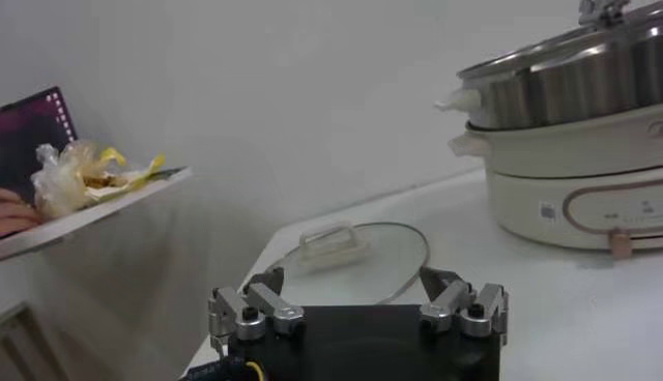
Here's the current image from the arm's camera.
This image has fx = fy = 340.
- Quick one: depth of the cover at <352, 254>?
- Roughly 0.531 meters.
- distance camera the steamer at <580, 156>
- Roughly 0.332 meters from the viewpoint.
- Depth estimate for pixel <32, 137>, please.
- 0.734 meters.
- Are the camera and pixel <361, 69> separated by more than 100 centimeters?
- No
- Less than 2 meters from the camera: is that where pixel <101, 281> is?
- Yes
